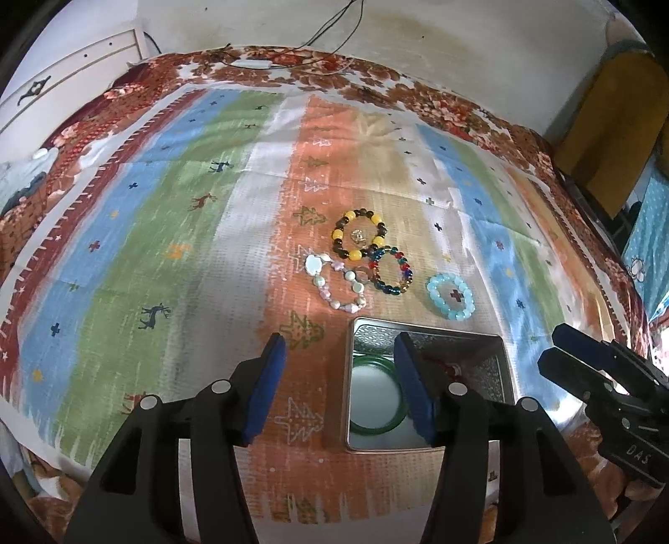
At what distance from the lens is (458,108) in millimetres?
795

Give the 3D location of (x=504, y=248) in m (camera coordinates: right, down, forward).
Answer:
(0.301, -0.050, 0.397)

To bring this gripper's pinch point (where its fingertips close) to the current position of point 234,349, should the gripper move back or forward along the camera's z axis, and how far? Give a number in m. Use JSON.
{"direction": "forward", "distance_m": 0.067}

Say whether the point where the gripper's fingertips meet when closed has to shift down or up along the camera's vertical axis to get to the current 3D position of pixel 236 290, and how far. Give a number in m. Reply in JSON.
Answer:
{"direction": "up", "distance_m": 0.022}

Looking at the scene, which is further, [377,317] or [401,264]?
[401,264]

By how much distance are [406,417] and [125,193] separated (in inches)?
17.69

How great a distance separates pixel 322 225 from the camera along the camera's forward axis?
1.025ft

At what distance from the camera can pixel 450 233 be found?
14.54 inches

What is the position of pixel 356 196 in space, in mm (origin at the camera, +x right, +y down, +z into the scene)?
(25, -118, 363)

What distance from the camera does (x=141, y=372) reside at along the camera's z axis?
0.524 ft

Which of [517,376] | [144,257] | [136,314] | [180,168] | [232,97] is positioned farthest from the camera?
[232,97]

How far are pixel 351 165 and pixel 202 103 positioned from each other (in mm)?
423

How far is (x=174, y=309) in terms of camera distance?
0.199 metres

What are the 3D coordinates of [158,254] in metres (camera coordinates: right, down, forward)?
(-0.194, -0.024, 0.227)

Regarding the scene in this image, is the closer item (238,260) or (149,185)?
(238,260)

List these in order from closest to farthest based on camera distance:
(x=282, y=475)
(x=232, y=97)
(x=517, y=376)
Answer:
(x=282, y=475), (x=517, y=376), (x=232, y=97)

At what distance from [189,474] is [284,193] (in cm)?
33.2

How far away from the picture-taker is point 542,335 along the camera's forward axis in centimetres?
30.4

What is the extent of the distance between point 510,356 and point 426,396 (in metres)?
0.276

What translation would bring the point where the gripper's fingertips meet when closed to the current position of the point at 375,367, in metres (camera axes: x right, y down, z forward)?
(0.033, 0.048, 0.092)

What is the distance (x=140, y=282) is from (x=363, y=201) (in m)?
0.305

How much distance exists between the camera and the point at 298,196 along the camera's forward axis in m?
0.333

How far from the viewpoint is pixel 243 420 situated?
64 millimetres

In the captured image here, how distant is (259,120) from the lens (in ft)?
1.432

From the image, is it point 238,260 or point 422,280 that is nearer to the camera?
point 238,260

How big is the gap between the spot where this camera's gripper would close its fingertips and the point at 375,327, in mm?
56

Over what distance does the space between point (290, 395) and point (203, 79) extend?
881 millimetres
